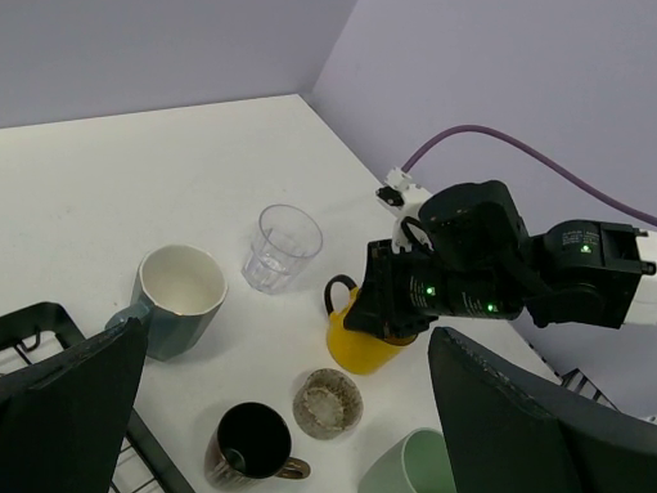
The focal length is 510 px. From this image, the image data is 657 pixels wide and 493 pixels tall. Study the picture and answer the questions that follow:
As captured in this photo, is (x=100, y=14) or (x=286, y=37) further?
(x=286, y=37)

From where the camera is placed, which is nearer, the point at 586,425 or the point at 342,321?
the point at 586,425

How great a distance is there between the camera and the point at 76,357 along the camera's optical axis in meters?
0.11

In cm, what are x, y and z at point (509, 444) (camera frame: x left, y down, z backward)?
(-3.3, 3.7, -9.2)

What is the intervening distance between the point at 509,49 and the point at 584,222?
1.463 feet

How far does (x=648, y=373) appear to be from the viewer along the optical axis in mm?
770

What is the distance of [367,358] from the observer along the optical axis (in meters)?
0.60

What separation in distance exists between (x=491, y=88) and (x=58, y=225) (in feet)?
2.13

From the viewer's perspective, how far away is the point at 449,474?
49.0 cm

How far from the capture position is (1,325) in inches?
15.95

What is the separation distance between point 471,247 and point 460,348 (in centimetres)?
30.0

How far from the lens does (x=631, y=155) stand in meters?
0.71

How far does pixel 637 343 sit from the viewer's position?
2.520 ft

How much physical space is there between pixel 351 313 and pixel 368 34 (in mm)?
571

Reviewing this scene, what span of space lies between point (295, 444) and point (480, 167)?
54.8 cm

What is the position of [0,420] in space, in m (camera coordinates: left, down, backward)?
(0.053, 0.028, -0.076)

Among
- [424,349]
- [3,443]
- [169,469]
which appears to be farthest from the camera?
[424,349]

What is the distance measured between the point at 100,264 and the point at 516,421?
0.55 m

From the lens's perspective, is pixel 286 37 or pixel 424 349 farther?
pixel 286 37

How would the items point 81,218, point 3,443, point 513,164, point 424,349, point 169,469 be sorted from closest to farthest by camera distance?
point 3,443
point 169,469
point 81,218
point 424,349
point 513,164

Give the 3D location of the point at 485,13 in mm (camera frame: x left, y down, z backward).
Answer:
(-234, -347, -780)

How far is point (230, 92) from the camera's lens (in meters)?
0.86

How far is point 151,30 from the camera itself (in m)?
0.66
